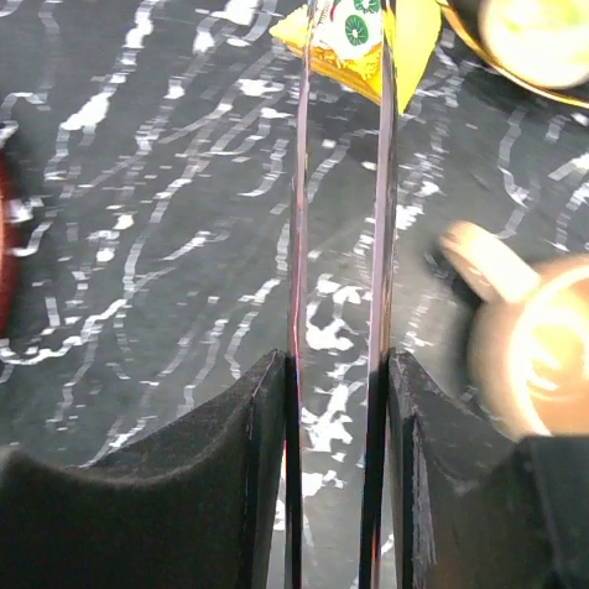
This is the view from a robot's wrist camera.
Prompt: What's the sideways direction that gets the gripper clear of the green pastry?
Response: left

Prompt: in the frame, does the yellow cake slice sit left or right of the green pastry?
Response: left

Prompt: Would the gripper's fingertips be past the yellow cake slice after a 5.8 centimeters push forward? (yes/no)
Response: No.

